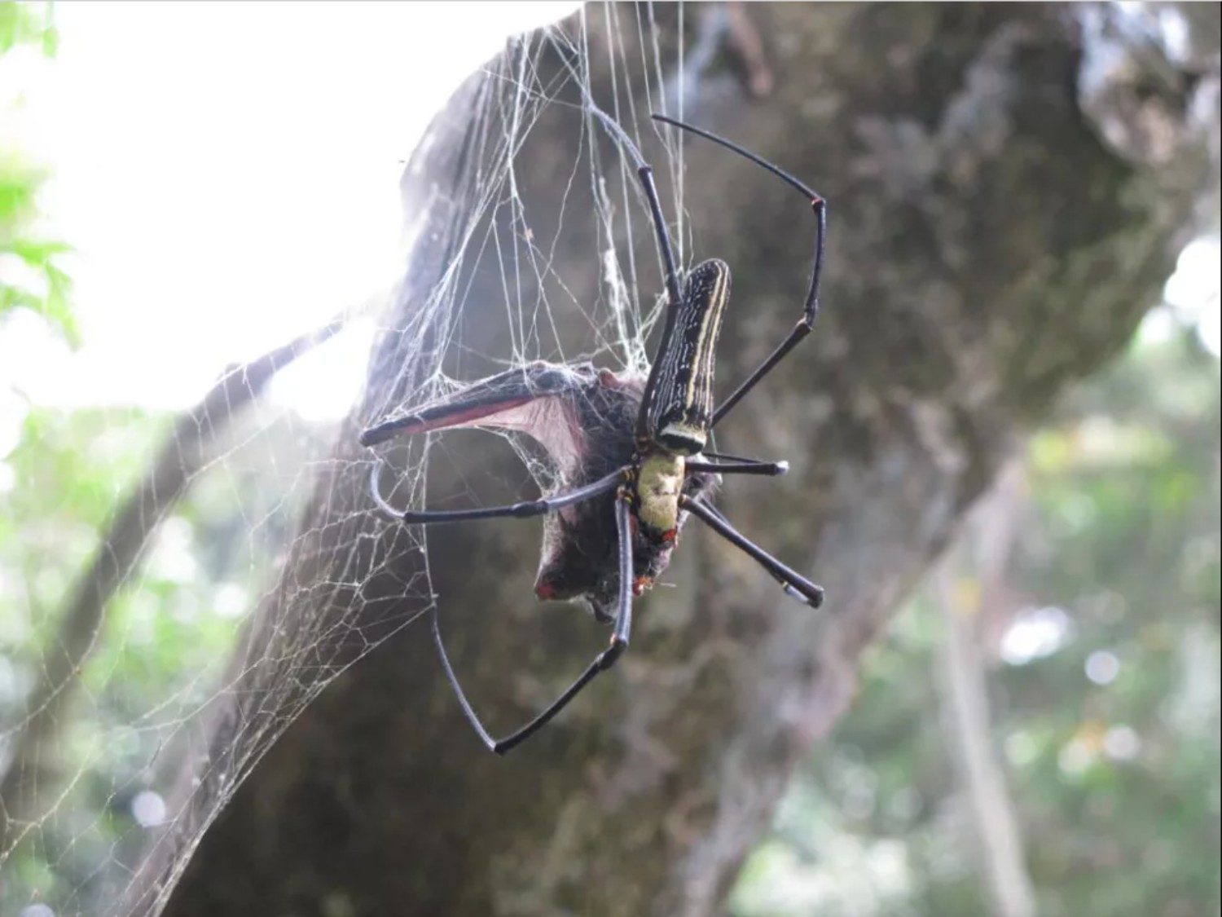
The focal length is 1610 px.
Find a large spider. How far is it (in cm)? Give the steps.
Position in the image: (620, 449)
Opposite edges: (473, 723), (771, 165)
Size in pixels = sqrt((771 - 473)**2 + (723 - 165)**2) = 633 px
True size ~ 12.5 cm
Depth = focal length * true size / size in pixels = 1610 * 12.5 / 633 = 31.8 cm
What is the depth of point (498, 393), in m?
0.301
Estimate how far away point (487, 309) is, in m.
0.391
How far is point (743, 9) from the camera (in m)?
0.439
